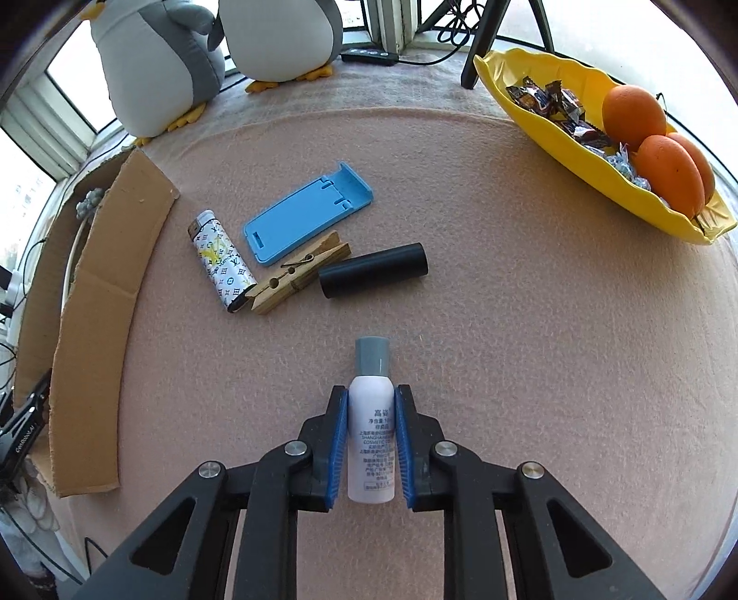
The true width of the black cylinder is 1.5cm.
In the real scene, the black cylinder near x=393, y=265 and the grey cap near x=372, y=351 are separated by 4.1cm, point to point.
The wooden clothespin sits 13.9cm from the camera.
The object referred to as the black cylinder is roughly 5.1cm long.
